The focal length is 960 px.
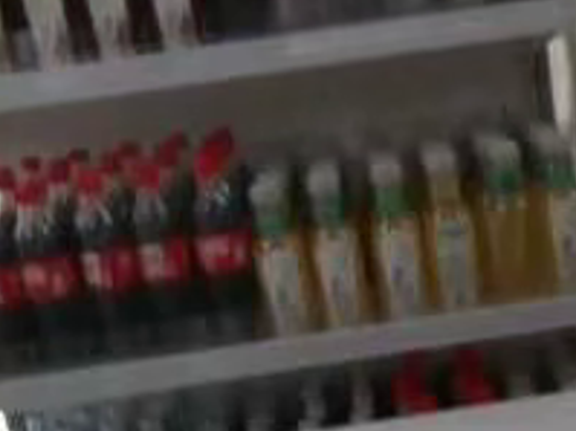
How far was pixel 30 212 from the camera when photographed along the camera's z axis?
1155 millimetres

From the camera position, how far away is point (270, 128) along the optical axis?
1227mm

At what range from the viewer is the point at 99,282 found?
1.130 m

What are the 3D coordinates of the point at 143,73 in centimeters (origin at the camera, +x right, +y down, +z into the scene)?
(-14.8, -14.7, 108.1)

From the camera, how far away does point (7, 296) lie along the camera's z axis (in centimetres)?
116.6

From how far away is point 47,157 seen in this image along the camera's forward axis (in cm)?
123.4

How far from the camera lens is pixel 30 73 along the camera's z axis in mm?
1099

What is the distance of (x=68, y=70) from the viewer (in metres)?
1.094

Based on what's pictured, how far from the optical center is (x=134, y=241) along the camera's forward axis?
3.701 ft

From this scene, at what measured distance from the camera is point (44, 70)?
1.099 metres
